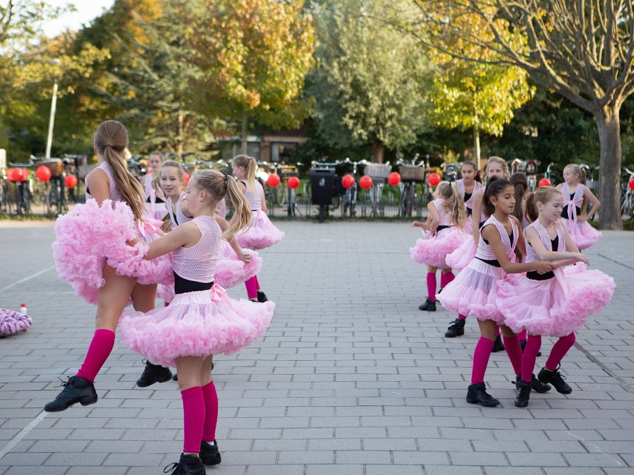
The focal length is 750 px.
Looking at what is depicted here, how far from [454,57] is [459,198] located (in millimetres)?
10360

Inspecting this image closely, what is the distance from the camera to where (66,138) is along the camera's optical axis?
49337mm

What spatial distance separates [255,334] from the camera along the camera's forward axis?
4.24 meters

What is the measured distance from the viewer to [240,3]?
2786cm

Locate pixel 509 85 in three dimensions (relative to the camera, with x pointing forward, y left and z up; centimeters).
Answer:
(2646, -683, 539)

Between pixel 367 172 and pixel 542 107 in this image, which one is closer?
pixel 367 172

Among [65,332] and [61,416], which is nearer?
[61,416]

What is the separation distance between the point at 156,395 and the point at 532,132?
109 feet

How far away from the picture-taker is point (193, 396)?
4.03 m

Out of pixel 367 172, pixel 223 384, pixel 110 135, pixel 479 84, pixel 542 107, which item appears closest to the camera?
pixel 110 135

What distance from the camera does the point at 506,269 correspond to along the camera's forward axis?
5.30 m

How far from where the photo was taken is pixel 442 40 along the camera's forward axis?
69.0 ft

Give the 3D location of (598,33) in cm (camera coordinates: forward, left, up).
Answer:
(2557, -969, 704)

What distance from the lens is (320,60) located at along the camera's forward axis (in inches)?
1312

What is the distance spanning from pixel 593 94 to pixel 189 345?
1555 centimetres

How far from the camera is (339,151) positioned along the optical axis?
3877 cm

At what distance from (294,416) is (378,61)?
96.2ft

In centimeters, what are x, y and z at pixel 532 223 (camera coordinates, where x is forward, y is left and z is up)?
(550, -159, 10)

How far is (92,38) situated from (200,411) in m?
40.8

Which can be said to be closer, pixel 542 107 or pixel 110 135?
pixel 110 135

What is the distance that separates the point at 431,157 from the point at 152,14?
55.9 feet

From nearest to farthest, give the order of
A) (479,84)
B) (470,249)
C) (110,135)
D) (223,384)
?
(110,135) → (223,384) → (470,249) → (479,84)

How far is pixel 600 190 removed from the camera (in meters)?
17.8
